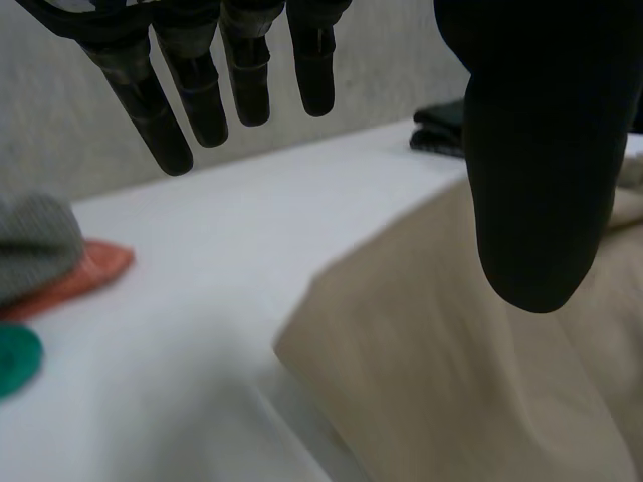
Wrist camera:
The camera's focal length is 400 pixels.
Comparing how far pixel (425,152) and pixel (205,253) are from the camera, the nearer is pixel (205,253).
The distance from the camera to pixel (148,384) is 25.4 cm.
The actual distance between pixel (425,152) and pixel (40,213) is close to 55.6 cm.
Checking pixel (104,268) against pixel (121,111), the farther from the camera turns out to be pixel (121,111).
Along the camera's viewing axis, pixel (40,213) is 28.8 cm out.
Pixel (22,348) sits 26.9 cm from the camera.
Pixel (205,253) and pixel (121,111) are 37.6 cm apart.
